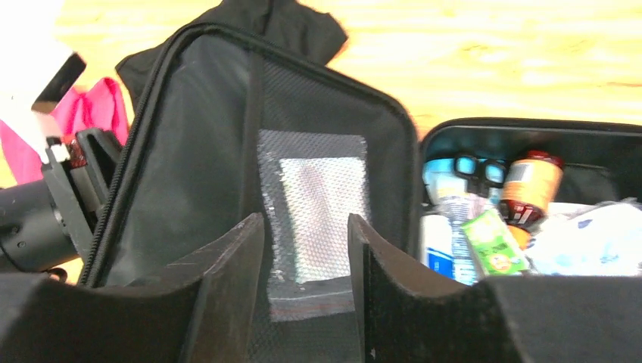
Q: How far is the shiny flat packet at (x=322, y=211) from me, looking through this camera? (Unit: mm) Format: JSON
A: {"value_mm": 240}
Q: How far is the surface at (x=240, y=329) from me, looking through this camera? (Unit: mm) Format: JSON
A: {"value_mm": 97}
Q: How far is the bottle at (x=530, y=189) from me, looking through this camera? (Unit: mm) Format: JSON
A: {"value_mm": 313}
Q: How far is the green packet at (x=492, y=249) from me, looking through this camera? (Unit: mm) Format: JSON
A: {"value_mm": 300}
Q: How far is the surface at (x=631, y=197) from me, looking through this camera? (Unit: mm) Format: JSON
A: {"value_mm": 329}
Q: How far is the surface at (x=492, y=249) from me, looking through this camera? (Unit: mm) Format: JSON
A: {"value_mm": 300}
